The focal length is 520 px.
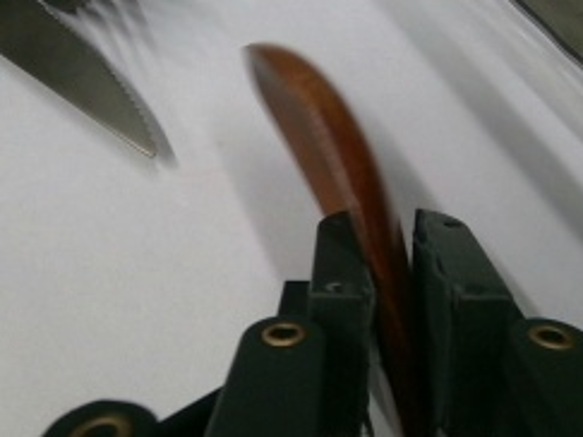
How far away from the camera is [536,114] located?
0.123 meters

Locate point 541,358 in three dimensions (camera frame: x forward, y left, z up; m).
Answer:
(0.060, -0.030, -0.017)

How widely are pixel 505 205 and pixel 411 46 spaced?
52mm

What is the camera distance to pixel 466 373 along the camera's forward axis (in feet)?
0.228

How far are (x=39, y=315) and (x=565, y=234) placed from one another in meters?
0.120

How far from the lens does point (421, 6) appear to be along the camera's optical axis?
0.145 m

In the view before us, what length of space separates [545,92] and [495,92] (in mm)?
12

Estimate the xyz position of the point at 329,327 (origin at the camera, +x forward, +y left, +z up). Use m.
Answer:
(0.071, -0.005, -0.015)

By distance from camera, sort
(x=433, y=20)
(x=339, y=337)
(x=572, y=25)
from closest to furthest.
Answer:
(x=339, y=337) → (x=572, y=25) → (x=433, y=20)

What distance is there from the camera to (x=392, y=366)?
81 mm

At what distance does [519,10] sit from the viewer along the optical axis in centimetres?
13.7

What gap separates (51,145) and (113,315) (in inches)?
2.15

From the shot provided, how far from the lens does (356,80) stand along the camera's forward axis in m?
0.137

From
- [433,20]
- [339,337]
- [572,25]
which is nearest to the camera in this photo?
[339,337]

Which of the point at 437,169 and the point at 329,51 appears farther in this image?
the point at 329,51

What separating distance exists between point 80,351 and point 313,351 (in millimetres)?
75

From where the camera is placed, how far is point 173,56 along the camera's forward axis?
15.3cm

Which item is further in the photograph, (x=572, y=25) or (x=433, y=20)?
(x=433, y=20)

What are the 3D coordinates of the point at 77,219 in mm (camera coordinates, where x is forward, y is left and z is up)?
(134, 53, 0)

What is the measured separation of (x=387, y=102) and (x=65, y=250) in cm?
8.8

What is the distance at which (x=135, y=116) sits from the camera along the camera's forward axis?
137 mm

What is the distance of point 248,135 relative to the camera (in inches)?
5.35
